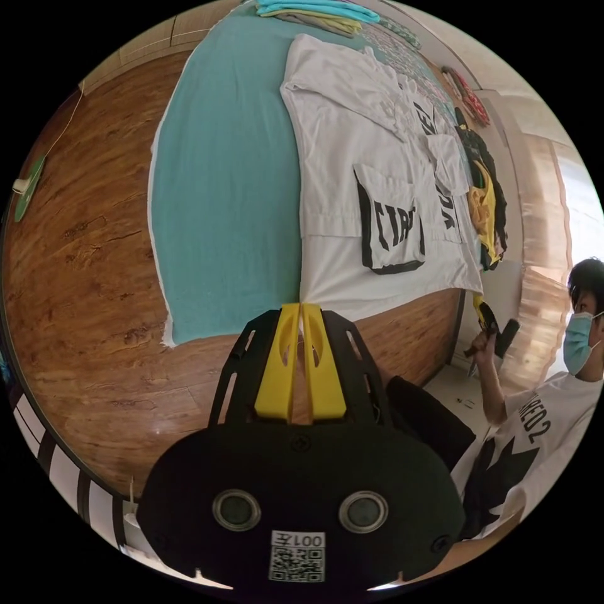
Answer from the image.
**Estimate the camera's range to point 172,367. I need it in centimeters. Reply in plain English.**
67.3 cm from the camera.

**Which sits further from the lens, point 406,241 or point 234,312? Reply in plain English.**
It would be point 406,241.

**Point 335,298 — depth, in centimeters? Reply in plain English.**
Around 23.3 cm.

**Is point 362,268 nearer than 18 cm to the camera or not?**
no

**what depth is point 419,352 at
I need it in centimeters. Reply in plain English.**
168.5 cm or so.

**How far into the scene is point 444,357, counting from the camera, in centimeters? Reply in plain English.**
Depth: 218.2 cm.

